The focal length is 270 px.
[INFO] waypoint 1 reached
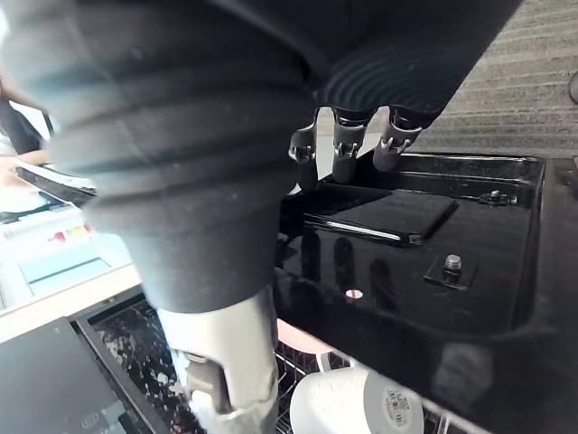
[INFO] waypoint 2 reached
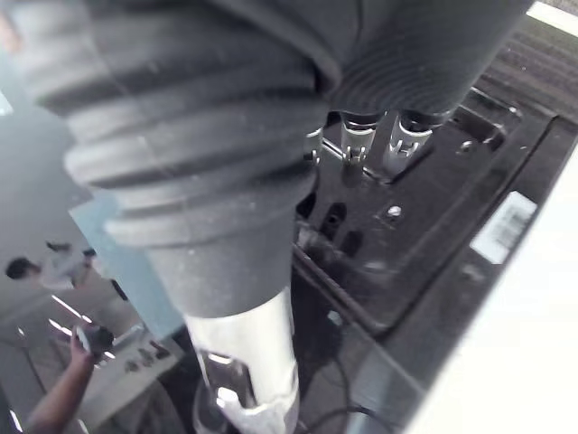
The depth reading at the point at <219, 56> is 38 millimeters.
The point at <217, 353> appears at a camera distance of 62 millimeters.
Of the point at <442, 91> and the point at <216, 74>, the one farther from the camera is the point at <442, 91>.
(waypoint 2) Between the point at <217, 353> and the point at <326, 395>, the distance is 86 millimeters.
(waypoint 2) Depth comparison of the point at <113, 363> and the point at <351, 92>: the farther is the point at <113, 363>.
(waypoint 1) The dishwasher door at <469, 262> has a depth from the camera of 104 millimeters.
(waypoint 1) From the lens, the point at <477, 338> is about 73 millimeters away.
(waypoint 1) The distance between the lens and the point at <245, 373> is 67 millimeters.
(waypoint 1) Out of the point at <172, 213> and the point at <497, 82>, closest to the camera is the point at <172, 213>.
